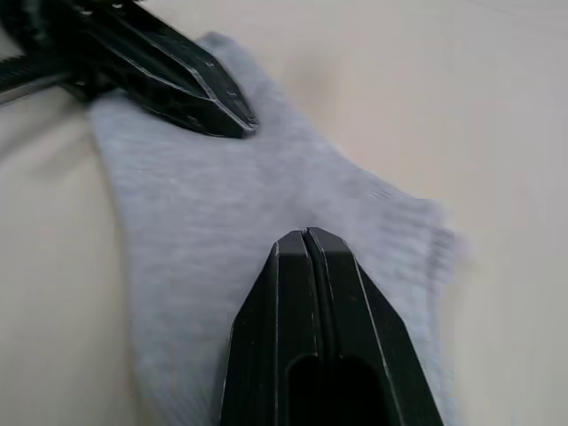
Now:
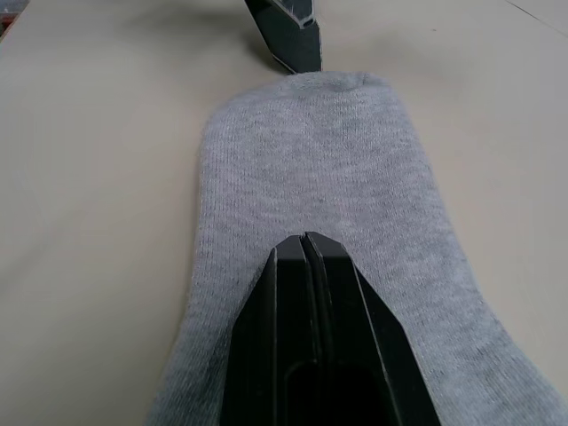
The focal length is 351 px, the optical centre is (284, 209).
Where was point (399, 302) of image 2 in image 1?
[320, 183]
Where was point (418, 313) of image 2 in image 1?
[335, 186]
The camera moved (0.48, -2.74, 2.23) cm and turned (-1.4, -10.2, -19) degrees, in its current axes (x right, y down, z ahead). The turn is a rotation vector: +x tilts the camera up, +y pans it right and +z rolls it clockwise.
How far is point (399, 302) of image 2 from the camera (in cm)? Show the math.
Same point in image 1: (320, 183)
Lens distortion: small
With the camera's turn undone = (320, 183) rotated by (1.4, 10.2, 19) degrees = (392, 198)
Shift in y = 198 - 302 = -104 px
Pixels from centre = 198 - 209 = -11 px
Depth = (focal length * move down - pixels from centre * move ahead) / shift = (351 * (-2.74) - (-11) * 2.23) / (-104) = (-961.74 - (-24.53)) / (-104) = -937.21 / (-104) = 9.0 cm
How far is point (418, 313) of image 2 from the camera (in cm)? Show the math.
Same point in image 1: (335, 186)
Lens distortion: small
With the camera's turn undone = (335, 186) rotated by (1.4, 10.2, 19) degrees = (407, 206)
Shift in y = 206 - 313 = -107 px
Pixels from centre = 206 - 209 = -3 px
Depth = (focal length * move down - pixels from centre * move ahead) / shift = (351 * (-2.74) - (-3) * 2.23) / (-107) = (-961.74 - (-6.69)) / (-107) = -955.05 / (-107) = 8.9 cm
